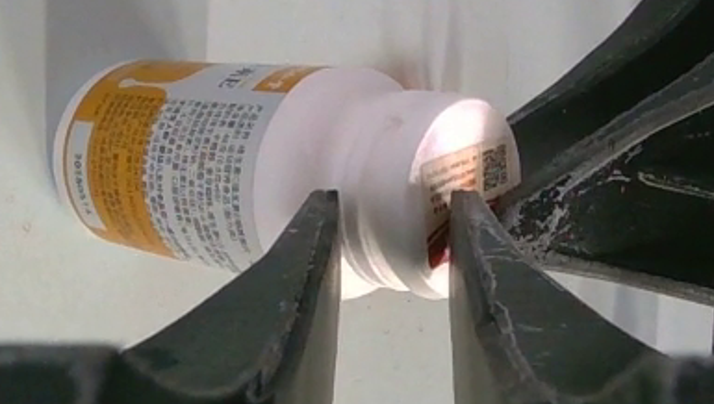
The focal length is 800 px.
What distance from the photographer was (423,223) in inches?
5.70

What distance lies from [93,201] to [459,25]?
197 mm

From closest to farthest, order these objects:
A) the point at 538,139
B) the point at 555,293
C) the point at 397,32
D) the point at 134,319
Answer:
the point at 555,293 → the point at 538,139 → the point at 134,319 → the point at 397,32

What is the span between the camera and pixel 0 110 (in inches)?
7.48

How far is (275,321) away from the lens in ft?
0.29

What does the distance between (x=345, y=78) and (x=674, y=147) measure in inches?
2.79

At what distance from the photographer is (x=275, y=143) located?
0.16 m

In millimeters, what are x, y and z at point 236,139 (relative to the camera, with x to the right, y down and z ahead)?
(-24, -13, 162)

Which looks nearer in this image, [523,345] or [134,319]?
[523,345]

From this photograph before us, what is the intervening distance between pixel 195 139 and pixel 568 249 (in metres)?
0.08

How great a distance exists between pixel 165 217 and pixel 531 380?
124 millimetres

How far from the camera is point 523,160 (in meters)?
0.18

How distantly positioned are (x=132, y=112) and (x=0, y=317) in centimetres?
6.0

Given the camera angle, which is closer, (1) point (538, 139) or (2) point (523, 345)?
(2) point (523, 345)

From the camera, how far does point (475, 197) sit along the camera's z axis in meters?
0.14

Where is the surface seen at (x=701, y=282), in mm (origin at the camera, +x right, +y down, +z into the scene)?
(76, 18, 173)

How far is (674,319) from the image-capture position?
2.142 ft

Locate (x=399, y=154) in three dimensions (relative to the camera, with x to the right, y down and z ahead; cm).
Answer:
(0.8, -0.9, 14.4)

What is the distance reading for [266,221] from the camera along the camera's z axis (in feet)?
0.52

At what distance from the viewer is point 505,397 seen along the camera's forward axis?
0.07m

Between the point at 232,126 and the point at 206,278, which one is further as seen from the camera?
the point at 206,278

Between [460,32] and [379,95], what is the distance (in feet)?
0.63

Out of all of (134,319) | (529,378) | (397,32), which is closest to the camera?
(529,378)
